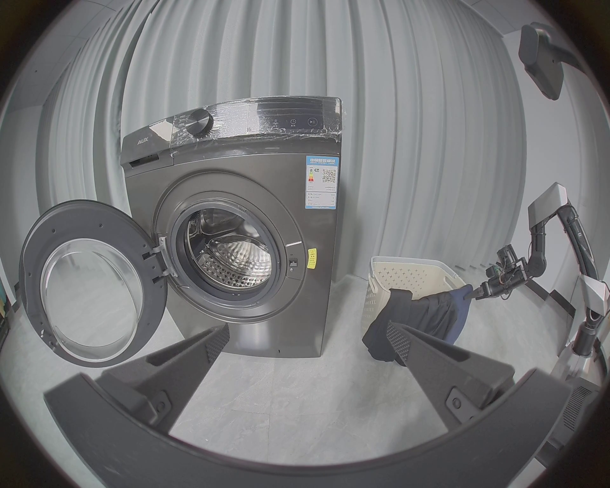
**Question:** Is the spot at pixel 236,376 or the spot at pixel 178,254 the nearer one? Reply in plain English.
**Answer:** The spot at pixel 178,254 is the nearer one.

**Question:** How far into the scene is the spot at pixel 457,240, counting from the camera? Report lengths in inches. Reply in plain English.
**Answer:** I'd say 40.8 inches.

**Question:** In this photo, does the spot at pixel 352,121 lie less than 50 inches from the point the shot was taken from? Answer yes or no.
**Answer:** Yes

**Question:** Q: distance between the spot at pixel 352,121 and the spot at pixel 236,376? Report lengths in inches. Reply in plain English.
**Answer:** Just about 49.2 inches.

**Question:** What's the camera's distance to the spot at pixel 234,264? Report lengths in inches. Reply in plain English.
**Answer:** It's 26.9 inches away.

